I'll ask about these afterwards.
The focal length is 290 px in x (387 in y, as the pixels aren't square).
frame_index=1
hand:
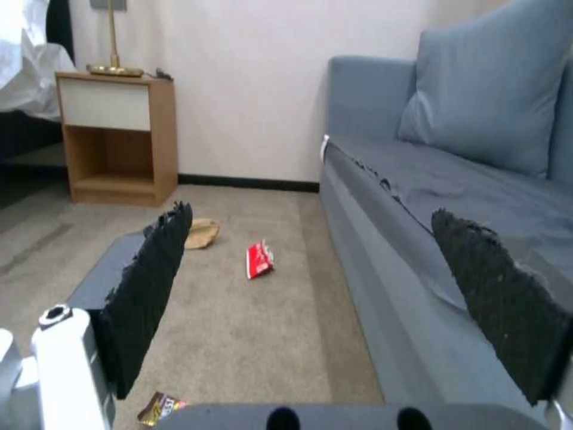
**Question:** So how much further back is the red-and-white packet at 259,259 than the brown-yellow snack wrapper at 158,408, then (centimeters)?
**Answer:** 46.5cm

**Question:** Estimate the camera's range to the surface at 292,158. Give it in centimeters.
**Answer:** 167.8cm

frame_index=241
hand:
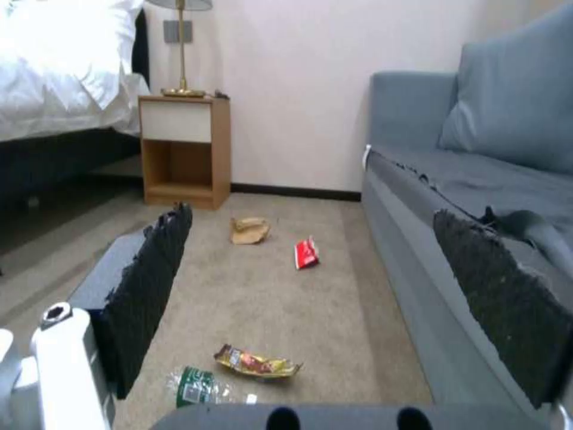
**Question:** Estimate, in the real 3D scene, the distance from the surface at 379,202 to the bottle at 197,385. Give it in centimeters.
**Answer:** 84.6cm

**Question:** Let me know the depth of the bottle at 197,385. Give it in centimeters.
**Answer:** 54.8cm

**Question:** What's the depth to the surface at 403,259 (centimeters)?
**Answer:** 83.3cm

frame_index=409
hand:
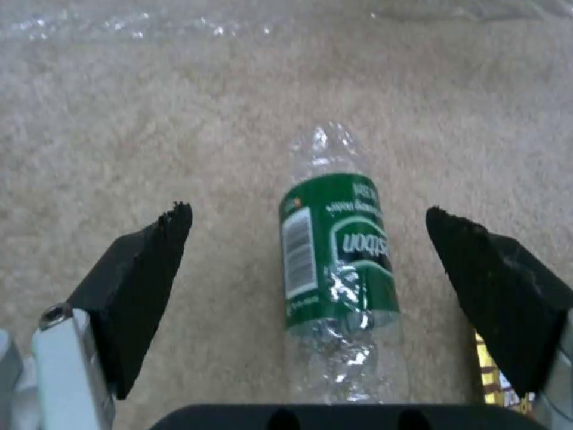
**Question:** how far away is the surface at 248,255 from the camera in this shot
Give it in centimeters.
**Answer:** 19.9cm

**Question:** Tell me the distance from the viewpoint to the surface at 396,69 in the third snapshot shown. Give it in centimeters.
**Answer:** 29.1cm

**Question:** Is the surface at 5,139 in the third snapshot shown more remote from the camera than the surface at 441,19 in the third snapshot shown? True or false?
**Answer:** false

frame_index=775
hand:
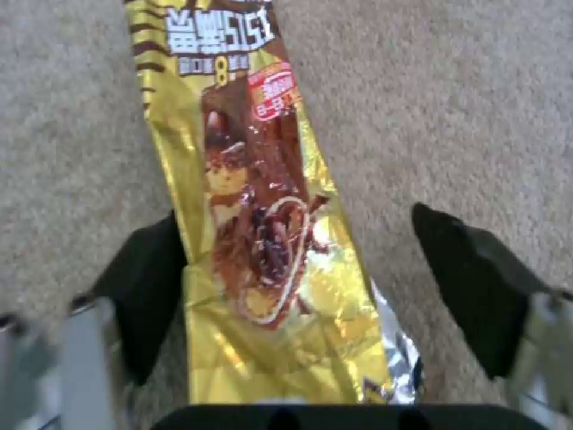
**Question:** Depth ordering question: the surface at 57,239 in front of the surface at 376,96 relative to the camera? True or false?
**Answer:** true

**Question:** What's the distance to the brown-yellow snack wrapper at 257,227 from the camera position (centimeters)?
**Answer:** 9.9cm

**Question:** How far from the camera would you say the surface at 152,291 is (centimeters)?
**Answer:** 8.8cm

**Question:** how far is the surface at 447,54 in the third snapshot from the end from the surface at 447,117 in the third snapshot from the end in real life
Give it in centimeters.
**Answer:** 32.4cm

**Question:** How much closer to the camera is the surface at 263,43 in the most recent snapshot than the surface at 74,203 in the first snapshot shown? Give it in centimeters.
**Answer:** 121.1cm

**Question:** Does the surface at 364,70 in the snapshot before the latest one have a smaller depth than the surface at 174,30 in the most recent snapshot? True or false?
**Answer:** false

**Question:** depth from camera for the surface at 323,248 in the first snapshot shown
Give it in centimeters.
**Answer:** 118.0cm

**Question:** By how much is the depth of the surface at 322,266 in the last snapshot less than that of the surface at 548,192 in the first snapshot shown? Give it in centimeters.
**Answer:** 65.4cm

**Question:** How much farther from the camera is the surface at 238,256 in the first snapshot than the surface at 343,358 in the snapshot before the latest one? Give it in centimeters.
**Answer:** 94.4cm

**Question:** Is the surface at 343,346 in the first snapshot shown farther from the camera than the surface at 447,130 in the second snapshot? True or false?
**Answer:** false

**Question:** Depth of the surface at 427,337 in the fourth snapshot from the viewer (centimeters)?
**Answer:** 10.7cm

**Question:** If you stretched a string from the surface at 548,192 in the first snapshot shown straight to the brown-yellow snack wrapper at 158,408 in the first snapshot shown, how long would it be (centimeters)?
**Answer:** 100.3cm

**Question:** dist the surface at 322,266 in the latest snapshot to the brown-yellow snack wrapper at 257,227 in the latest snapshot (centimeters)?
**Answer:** 2.4cm

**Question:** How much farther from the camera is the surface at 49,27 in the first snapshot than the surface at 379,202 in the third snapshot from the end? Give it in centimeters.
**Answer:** 23.9cm

